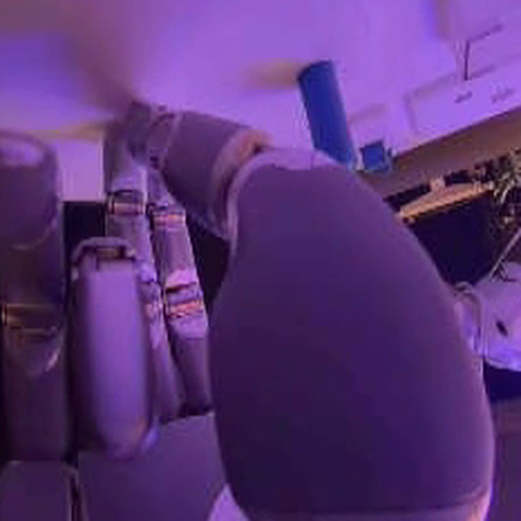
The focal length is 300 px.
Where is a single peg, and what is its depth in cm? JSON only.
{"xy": [329, 110], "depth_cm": 10.9}
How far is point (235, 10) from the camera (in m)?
0.093
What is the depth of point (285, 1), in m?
0.094
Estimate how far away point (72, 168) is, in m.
0.168
